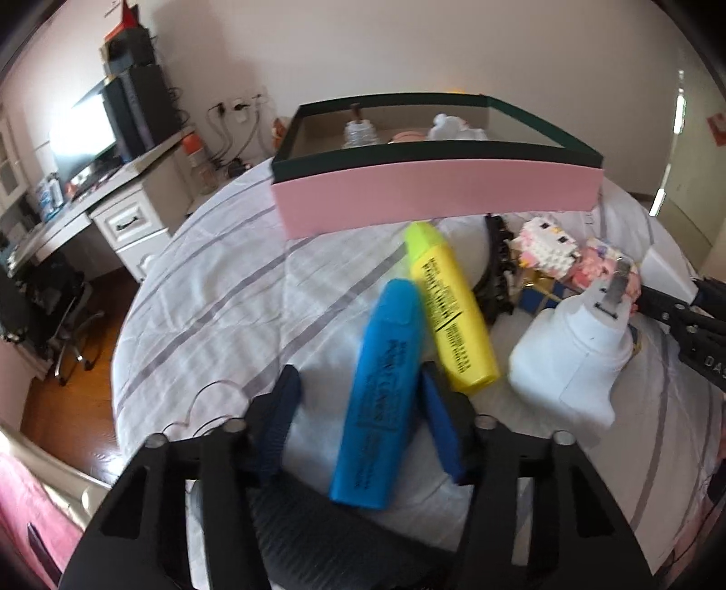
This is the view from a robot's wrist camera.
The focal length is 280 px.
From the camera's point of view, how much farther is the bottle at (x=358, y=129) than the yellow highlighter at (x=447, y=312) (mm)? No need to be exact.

73 mm, approximately.

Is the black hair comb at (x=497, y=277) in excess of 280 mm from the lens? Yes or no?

No

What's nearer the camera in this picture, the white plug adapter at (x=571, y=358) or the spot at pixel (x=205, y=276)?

Pretty sure it's the white plug adapter at (x=571, y=358).

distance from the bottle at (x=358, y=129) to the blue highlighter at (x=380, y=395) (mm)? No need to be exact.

They're about 190 mm apart.

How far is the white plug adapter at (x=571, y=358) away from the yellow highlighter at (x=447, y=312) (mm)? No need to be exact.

Around 56 mm, point to point.

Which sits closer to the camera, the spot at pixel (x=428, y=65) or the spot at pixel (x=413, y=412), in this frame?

The spot at pixel (x=413, y=412) is nearer.

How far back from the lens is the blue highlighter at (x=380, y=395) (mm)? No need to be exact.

Around 95 mm.

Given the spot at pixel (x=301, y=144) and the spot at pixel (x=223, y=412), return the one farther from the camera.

That's the spot at pixel (x=301, y=144).

